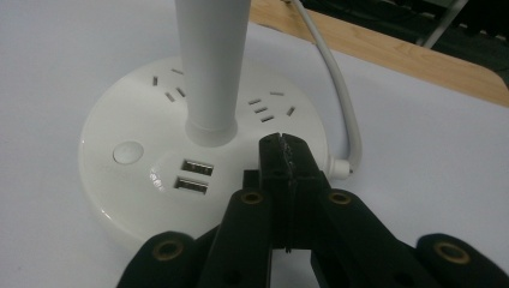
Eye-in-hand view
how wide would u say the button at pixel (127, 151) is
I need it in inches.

about 0.5 inches

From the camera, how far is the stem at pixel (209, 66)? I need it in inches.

about 3.4 inches

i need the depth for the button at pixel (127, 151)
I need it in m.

about 0.112 meters

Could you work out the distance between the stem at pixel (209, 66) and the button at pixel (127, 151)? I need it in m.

about 0.056 meters

